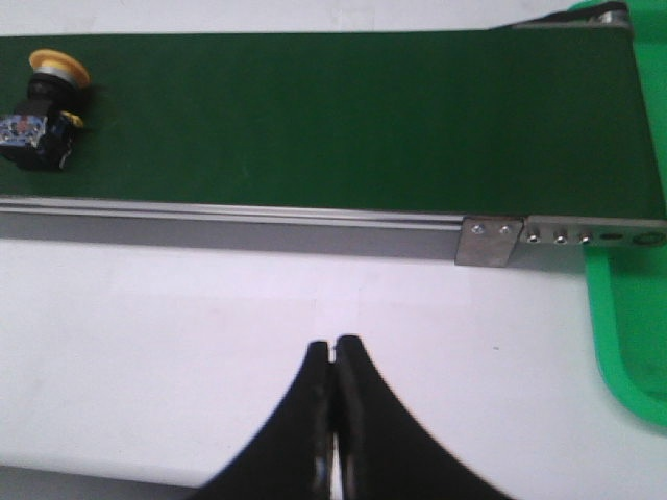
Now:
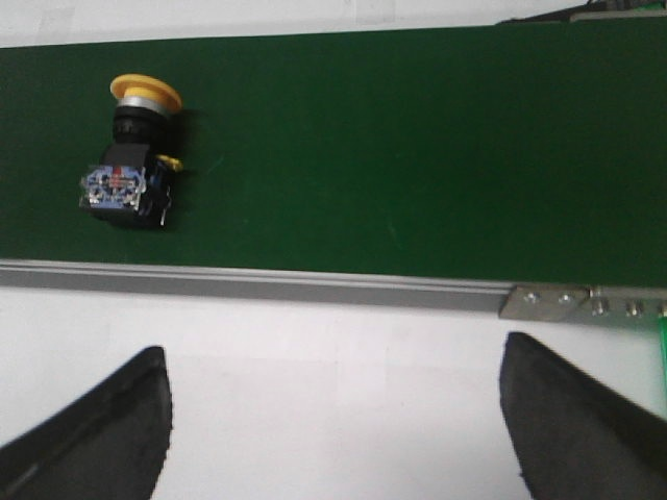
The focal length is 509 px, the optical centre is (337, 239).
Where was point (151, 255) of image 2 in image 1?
[159, 193]
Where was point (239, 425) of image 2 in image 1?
[226, 353]
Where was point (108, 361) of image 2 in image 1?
[110, 300]
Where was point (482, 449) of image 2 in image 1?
[438, 370]
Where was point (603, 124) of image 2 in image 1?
[538, 95]
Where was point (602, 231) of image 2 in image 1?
[535, 175]
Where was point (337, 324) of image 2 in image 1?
[316, 270]
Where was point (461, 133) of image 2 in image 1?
[424, 100]
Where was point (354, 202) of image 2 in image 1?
[335, 152]
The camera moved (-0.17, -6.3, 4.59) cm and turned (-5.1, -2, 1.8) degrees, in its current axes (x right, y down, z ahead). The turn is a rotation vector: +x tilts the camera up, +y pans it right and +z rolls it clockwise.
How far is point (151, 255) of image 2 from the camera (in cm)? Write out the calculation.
In image 1: (159, 193)
Lens distortion: small
With the camera's turn undone = (159, 193) rotated by (5.1, 2, -1.8) degrees = (175, 153)
Parallax in y = 153 - 255 = -102 px
Pixels from centre = 153 - 239 = -86 px
Depth = (focal length · move down - pixels from centre · move ahead) / parallax = (509 · (-6.3) - (-86) · 4.59) / (-102) = (-3206.7 - (-394.74)) / (-102) = -2811.96 / (-102) = 27.6 cm
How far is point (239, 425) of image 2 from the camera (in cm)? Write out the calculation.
In image 1: (226, 353)
Lens distortion: small
With the camera's turn undone = (226, 353) rotated by (5.1, 2, -1.8) degrees = (249, 309)
Parallax in y = 309 - 425 = -116 px
Pixels from centre = 309 - 239 = 70 px
Depth = (focal length · move down - pixels from centre · move ahead) / parallax = (509 · (-6.3) - 70 · 4.59) / (-116) = (-3206.7 - 321.3) / (-116) = -3528 / (-116) = 30.4 cm
